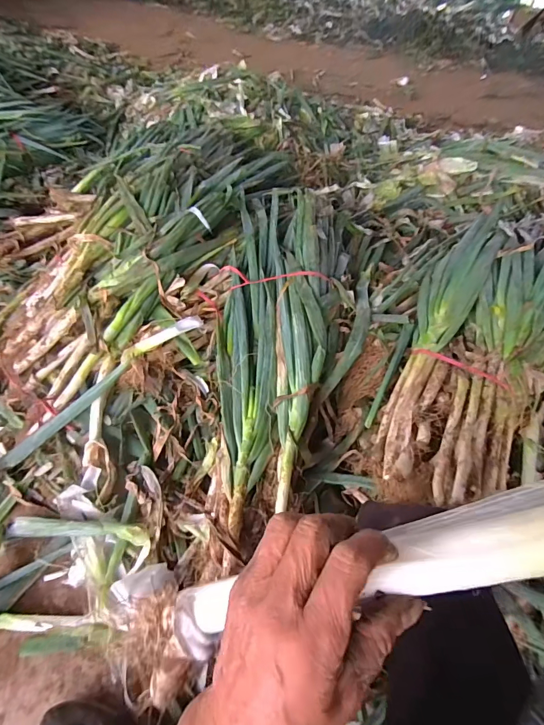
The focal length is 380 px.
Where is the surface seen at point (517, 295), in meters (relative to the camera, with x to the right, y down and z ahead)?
(0.552, -0.151, 0.855)

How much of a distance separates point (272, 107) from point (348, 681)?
7.497 ft

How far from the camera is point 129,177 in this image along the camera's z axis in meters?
1.310

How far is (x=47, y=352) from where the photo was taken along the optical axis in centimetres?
101.7

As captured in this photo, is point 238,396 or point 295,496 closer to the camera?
point 295,496

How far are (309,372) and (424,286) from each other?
0.419 m

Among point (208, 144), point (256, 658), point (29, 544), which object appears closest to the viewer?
point (256, 658)

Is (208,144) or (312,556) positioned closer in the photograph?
(312,556)

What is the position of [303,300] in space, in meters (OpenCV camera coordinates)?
(0.078, -0.152, 0.934)

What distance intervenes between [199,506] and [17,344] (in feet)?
2.180

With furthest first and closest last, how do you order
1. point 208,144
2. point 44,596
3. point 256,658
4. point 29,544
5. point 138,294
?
1. point 208,144
2. point 138,294
3. point 29,544
4. point 44,596
5. point 256,658

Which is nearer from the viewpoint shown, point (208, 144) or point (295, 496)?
point (295, 496)

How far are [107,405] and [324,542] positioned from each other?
878 millimetres

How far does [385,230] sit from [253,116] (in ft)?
3.429

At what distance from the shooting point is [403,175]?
5.490 ft

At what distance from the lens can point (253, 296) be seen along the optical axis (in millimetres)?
1037

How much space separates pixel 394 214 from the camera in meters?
1.529

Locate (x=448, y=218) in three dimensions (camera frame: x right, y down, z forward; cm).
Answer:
(68.2, -55.7, 147.2)

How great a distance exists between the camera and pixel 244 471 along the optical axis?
2.630 ft

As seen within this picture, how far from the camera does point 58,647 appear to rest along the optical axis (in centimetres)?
67.1

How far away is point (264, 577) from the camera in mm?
200

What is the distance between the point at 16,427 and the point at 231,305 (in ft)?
2.024

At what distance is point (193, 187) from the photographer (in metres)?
1.216
